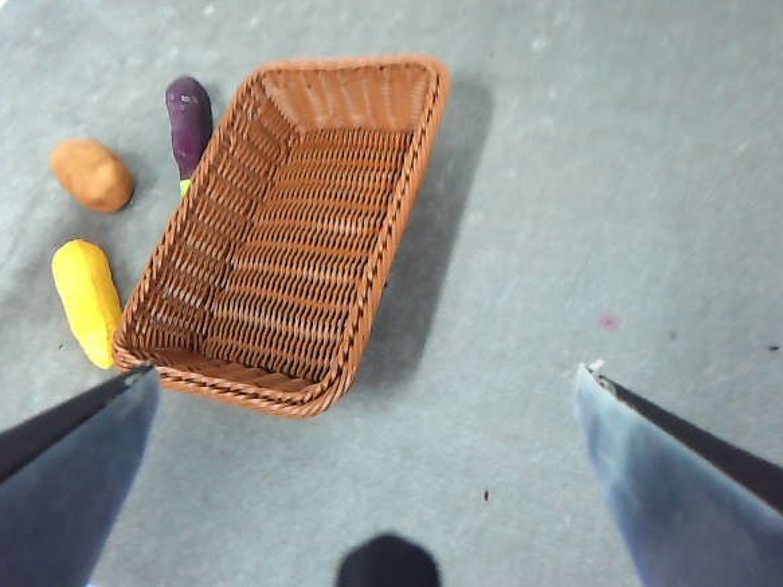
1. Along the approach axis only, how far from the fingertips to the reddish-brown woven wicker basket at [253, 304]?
about 12.0 inches
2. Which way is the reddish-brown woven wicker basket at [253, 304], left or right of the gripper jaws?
left
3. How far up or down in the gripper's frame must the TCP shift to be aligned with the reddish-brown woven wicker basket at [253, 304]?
4.9 inches down
